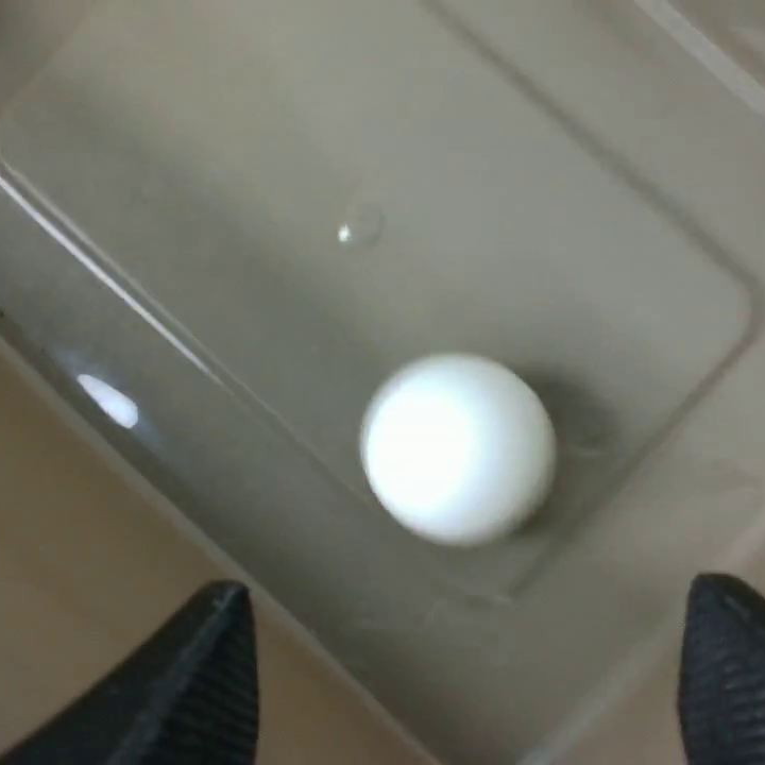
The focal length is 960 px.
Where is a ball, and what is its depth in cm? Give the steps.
Position in the image: (458, 434)
Endpoints: (393, 376), (523, 521)
Span in the image = √((523 − 393)² + (521 − 376)²) = 195 px
Physical span ≈ 4.3 cm
Depth = focal length × physical span / span in the image = 960 × 4.3 / 195 = 21.2 cm
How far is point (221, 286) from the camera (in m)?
0.232
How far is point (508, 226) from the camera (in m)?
0.226
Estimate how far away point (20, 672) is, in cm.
15.6
